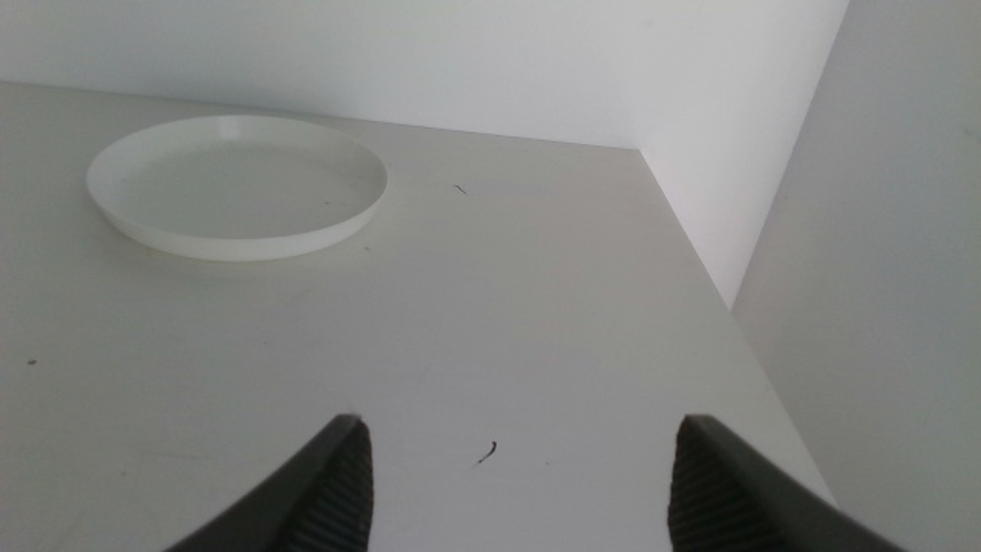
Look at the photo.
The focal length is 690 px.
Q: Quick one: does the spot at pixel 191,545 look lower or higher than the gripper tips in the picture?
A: Lower
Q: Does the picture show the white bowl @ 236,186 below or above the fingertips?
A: Above
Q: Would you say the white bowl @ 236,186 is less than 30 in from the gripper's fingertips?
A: Yep
